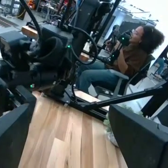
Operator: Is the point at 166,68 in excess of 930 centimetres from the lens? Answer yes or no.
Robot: no
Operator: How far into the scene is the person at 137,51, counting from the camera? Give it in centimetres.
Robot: approximately 171.4 centimetres
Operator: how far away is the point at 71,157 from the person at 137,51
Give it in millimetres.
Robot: approximately 1519 millimetres
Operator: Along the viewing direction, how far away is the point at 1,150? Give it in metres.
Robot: approximately 0.056 metres
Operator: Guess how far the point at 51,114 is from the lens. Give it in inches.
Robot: approximately 21.3 inches
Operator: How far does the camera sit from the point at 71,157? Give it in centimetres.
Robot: approximately 42.6 centimetres
